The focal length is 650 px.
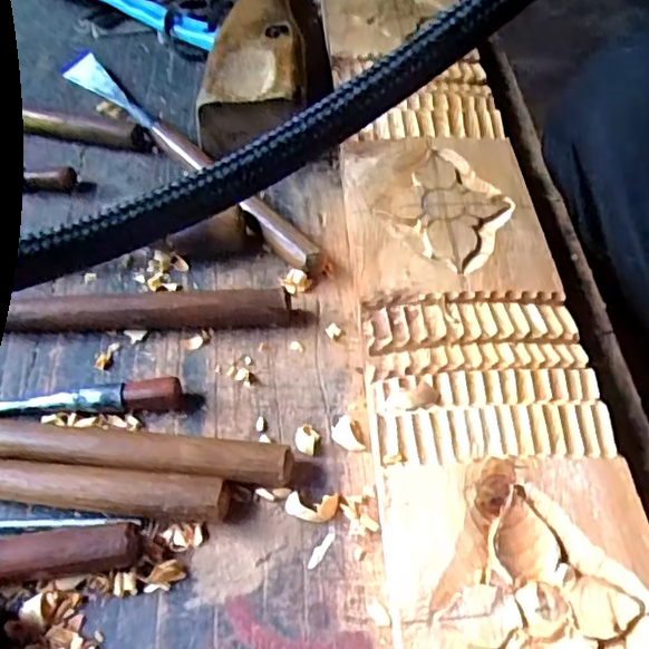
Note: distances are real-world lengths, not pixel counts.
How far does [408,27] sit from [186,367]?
29.6cm

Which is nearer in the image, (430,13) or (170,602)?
(170,602)

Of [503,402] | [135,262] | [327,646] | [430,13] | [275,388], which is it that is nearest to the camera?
[327,646]

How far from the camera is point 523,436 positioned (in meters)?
0.268

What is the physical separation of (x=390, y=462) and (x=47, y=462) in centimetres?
14.7

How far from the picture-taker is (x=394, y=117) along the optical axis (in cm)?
39.3

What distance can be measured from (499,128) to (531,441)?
0.208 metres

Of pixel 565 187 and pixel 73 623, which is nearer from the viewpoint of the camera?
pixel 73 623

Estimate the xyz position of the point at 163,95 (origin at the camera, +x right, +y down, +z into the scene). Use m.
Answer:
(-0.113, -0.160, 0.458)

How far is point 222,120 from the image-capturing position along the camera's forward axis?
39.1cm

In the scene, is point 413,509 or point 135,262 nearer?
point 413,509

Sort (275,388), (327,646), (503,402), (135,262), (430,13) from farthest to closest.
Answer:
(430,13)
(135,262)
(275,388)
(503,402)
(327,646)

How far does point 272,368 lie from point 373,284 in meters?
0.064

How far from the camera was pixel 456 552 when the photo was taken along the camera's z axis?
24.0cm

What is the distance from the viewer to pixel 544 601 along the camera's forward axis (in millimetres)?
229

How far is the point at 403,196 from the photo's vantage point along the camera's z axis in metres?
0.351

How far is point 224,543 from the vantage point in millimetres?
271

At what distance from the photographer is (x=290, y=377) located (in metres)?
0.318

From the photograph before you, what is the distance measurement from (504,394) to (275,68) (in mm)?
242

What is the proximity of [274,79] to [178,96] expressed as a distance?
10.0cm

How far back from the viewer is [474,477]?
0.255 meters

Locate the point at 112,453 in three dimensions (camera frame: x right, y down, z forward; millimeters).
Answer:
(-91, 55, 280)

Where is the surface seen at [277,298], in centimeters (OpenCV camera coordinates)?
(-2.4, -1.3, 32.6)
